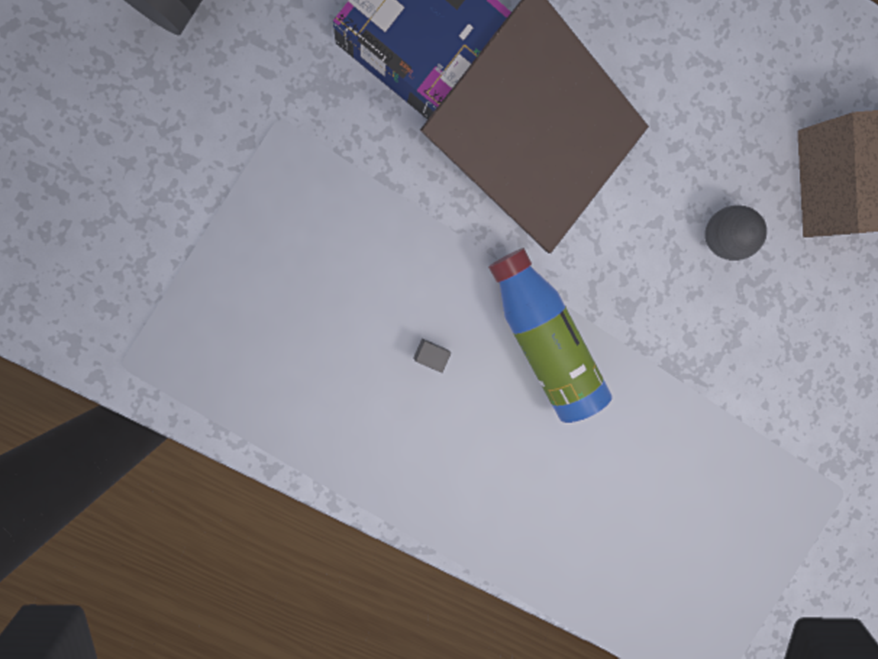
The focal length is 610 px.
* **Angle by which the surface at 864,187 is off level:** 1 degree
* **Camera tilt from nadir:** 9 degrees
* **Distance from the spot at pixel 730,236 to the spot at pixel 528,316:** 167 mm
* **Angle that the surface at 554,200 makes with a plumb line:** 71 degrees
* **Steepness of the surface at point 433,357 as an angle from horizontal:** 1 degree
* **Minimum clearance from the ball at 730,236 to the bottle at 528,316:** 126 mm
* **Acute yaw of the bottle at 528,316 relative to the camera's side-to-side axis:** 61 degrees
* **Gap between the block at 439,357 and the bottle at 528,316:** 48 mm
